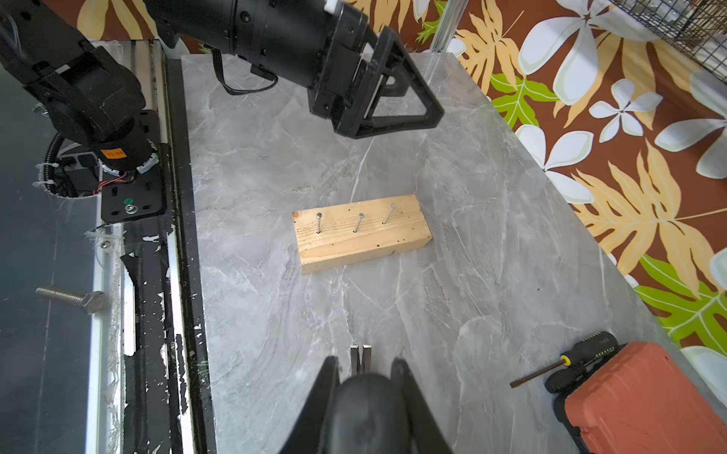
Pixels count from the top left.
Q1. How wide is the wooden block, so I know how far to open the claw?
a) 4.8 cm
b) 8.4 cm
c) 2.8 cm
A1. b)

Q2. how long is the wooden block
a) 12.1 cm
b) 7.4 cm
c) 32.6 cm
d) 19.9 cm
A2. d)

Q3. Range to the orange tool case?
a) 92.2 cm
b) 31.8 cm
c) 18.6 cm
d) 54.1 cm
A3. b)

